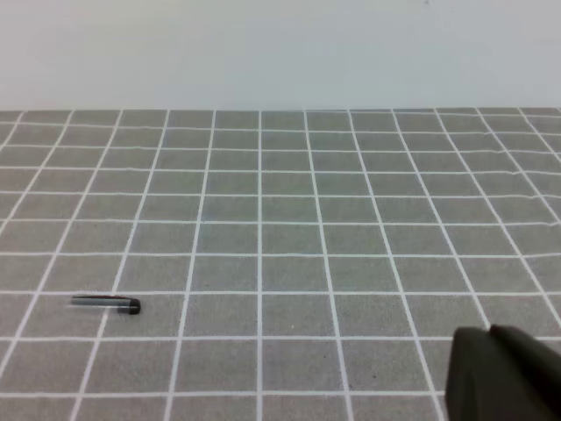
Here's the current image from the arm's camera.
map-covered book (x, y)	No map-covered book in this image
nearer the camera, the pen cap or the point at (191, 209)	pen cap
